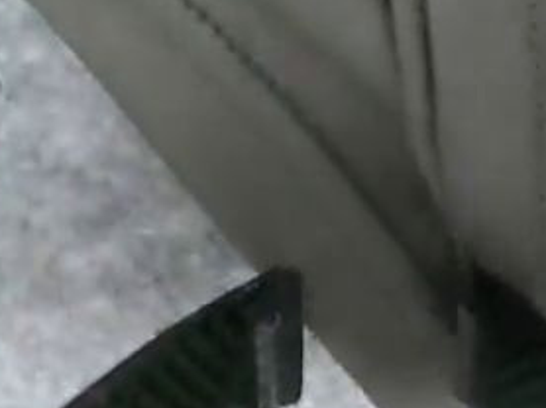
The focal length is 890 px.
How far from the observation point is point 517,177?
122 millimetres

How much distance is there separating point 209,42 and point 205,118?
11 millimetres

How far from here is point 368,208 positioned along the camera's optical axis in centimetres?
12.4

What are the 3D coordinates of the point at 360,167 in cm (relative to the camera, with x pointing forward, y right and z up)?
(12.2, 1.2, 0.5)

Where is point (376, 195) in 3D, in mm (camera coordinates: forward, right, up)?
(124, 14, 1)

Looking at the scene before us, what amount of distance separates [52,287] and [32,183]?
19 mm

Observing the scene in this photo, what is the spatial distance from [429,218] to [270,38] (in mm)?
35

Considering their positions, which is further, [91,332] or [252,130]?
[91,332]

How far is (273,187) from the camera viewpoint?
123 millimetres

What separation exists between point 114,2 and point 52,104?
2.2cm

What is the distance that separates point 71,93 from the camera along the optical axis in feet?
0.412

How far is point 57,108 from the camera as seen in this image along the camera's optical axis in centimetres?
12.7

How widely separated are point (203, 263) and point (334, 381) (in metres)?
0.032

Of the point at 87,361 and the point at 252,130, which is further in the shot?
the point at 87,361

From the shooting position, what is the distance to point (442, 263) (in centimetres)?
12.9

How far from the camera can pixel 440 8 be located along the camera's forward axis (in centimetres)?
11.1

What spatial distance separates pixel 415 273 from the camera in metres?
0.128

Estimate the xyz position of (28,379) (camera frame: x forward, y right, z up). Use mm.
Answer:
(155, -40, -29)

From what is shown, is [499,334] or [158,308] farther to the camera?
[158,308]

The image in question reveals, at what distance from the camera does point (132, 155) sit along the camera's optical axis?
0.131 meters

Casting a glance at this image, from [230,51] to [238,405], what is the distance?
0.143 feet
